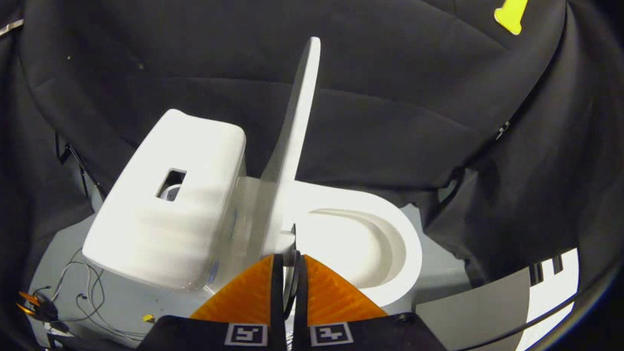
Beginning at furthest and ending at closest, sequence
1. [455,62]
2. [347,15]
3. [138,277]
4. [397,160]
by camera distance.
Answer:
[397,160] → [455,62] → [347,15] → [138,277]

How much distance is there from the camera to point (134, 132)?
27.09 inches

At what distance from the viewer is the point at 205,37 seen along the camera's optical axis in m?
0.483

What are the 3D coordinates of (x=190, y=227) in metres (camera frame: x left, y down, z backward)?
(0.173, 0.088, -0.323)

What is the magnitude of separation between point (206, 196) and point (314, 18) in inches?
20.27

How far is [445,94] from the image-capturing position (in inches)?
27.36

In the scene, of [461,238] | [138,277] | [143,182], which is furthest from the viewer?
[461,238]

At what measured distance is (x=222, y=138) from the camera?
18.65 inches

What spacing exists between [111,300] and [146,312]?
0.528ft

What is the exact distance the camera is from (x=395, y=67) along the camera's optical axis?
2.015 ft

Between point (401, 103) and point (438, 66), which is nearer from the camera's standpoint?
point (438, 66)

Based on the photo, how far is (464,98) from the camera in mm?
709

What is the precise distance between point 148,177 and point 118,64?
0.471m

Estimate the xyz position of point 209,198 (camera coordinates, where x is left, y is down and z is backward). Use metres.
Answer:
(0.162, 0.043, -0.370)

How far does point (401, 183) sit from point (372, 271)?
1.918 feet

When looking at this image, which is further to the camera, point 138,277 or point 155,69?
point 155,69

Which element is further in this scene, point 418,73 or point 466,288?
point 466,288

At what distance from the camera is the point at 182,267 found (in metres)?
0.278

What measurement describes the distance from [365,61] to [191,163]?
524mm

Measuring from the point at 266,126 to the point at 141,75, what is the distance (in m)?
0.430

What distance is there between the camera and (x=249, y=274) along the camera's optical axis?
0.119m

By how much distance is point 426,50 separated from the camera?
1.844 feet

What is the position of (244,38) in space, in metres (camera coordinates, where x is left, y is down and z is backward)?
(0.159, -0.385, -0.505)
